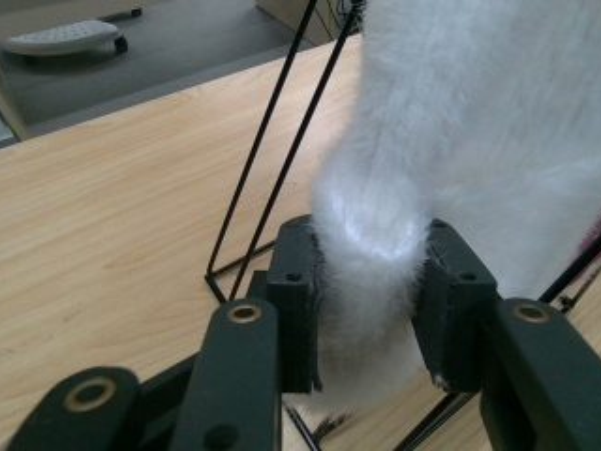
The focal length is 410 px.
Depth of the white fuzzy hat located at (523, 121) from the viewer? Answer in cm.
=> 9.1 centimeters.
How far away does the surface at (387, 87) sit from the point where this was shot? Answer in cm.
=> 7.6 centimeters.
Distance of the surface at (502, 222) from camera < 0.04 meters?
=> No.
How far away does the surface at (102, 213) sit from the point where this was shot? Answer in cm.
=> 32.2 centimeters.
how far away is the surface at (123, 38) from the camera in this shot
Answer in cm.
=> 167.7 centimeters.
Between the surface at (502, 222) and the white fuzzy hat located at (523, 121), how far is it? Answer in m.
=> 0.028 meters.
